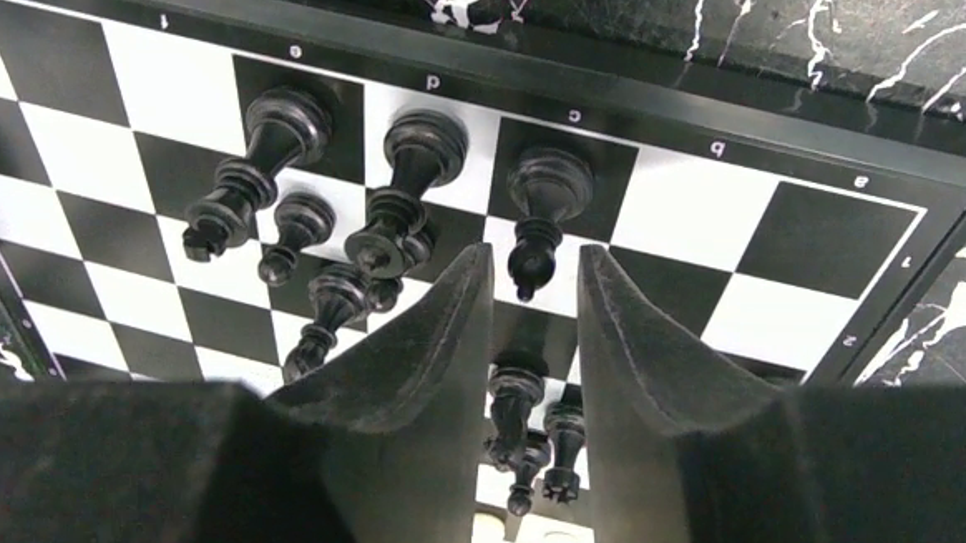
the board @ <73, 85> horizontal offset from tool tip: Left: 12 centimeters.
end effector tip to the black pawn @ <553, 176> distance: 2 centimeters.
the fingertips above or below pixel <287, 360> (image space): Above.
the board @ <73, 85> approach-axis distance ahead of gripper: 5 centimeters.
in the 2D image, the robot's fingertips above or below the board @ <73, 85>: Below.
